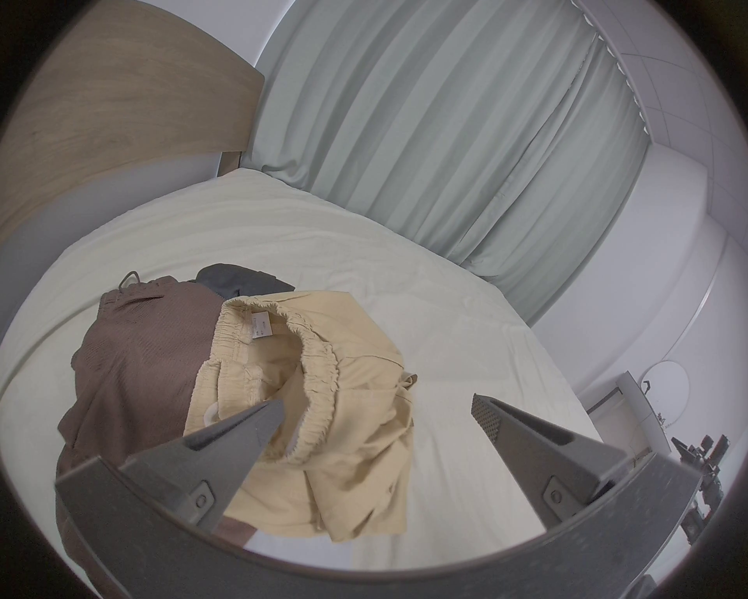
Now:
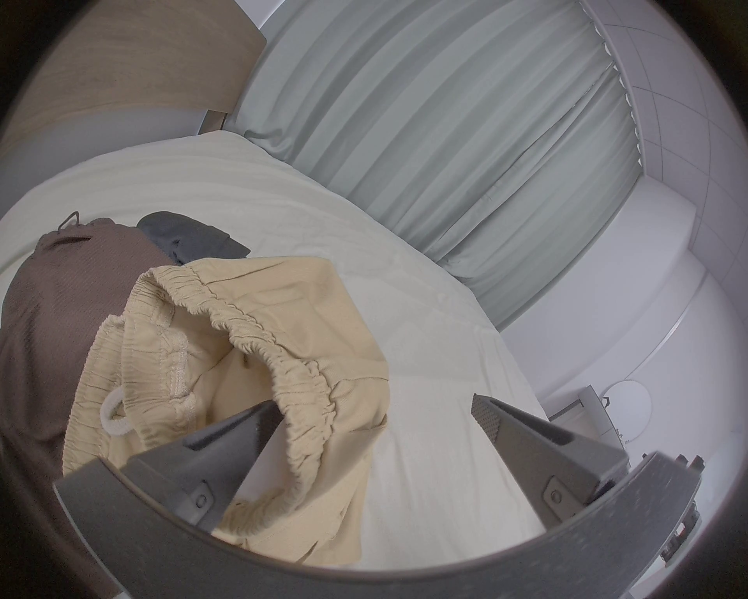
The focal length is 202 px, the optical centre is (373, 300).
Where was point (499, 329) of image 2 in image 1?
[530, 323]
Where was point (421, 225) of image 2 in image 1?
[440, 230]
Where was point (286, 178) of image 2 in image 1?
[308, 207]
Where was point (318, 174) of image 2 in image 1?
[336, 197]
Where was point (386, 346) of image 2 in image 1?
[419, 355]
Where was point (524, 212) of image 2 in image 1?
[541, 202]
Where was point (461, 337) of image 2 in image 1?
[490, 337]
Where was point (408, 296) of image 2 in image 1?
[434, 306]
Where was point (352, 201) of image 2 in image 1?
[371, 217]
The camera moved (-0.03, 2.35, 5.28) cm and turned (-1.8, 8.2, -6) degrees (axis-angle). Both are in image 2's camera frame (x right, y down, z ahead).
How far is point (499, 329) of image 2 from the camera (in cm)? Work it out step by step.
Same point in image 1: (530, 323)
Lens distortion: too large to triangulate
Depth by eye ≈ 194.2 cm
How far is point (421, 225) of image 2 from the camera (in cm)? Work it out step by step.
Same point in image 1: (440, 230)
Lens distortion: small
Corrected for the turn = (440, 230) rotated by (1.8, -8.2, 6) degrees = (417, 231)
Disparity in y = 231 − 225 = 6 px, too small to triangulate
Depth by eye ≈ 121.9 cm
